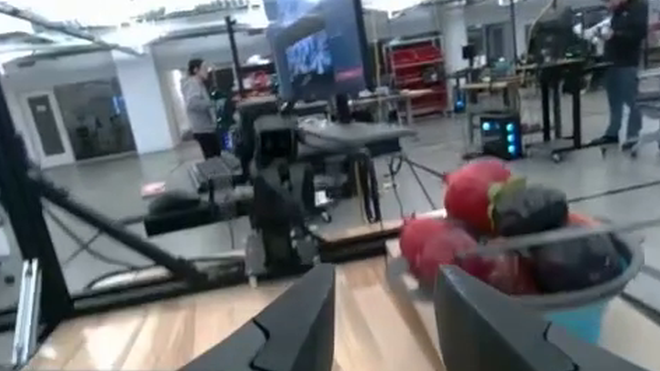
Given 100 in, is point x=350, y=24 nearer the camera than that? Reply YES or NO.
YES
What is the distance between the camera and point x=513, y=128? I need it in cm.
496.4 cm
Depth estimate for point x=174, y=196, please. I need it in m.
1.109 m
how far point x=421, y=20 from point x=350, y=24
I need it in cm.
447.7 cm
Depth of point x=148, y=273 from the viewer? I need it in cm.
83.9 cm
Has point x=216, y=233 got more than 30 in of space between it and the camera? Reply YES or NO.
YES
